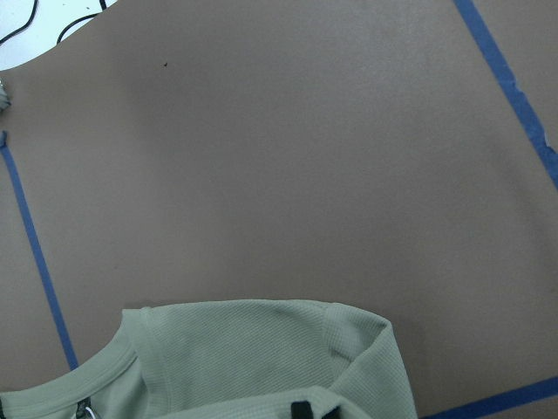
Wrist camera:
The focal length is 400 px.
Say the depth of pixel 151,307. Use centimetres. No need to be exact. 33 cm
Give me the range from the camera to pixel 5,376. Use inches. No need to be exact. 15 in
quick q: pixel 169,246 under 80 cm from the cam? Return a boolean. true
